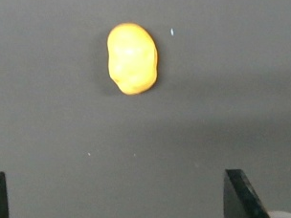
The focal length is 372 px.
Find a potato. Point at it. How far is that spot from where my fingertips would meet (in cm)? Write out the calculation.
Where the fingertips would meet: pixel (116, 194), depth ≈ 16.4 cm
Potato: pixel (132, 59), depth ≈ 48.0 cm
Forward = object depth − fingertip depth = 48.0 − 16.4 = 31.6 cm
Right of the fingertips ≈ 0.1 cm
Down from the fingertips ≈ -5.6 cm
Straight-line distance = √(forward² + right² + down²) = √(31.6² + 0.1² + (-5.6)²) = 32.1 cm
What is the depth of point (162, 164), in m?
0.55
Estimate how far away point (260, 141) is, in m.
0.54
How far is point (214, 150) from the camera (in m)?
0.54
